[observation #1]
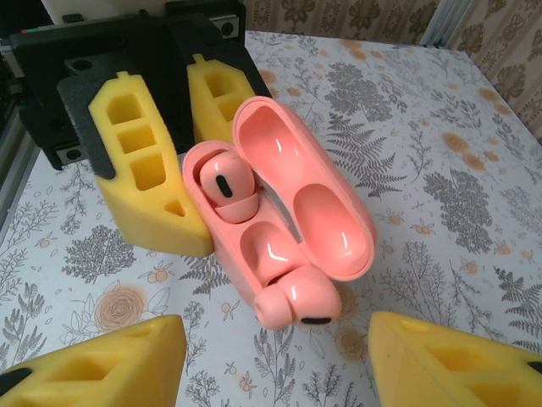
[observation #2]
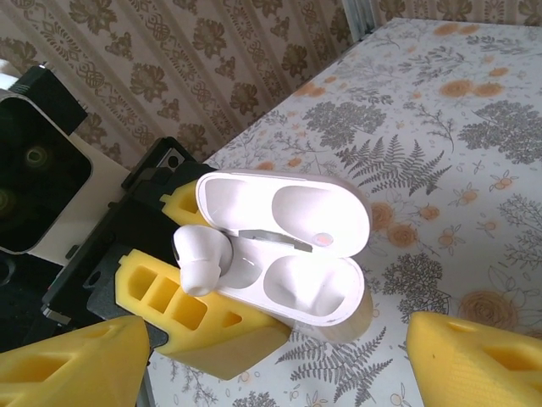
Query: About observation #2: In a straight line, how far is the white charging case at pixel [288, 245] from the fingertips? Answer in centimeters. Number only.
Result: 2.4
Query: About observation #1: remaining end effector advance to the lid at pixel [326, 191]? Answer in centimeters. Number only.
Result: 1.5
